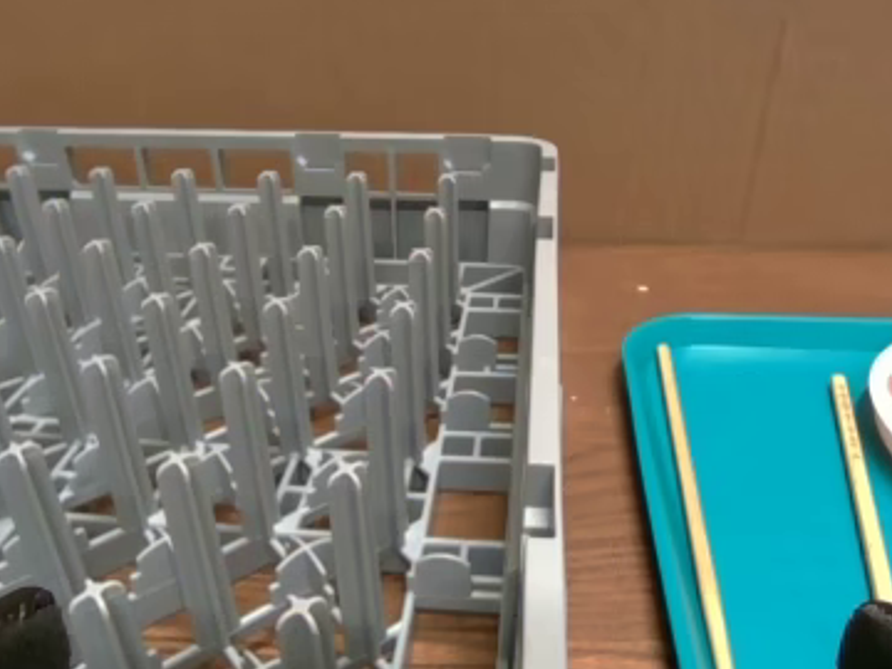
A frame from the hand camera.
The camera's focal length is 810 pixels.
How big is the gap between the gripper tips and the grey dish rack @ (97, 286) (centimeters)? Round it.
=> 36 centimeters
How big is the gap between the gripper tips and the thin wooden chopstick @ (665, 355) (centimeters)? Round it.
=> 37 centimeters
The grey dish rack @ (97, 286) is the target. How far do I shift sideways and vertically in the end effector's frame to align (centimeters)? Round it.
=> left by 18 centimeters / down by 8 centimeters
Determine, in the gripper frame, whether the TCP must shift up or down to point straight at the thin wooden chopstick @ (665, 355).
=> down
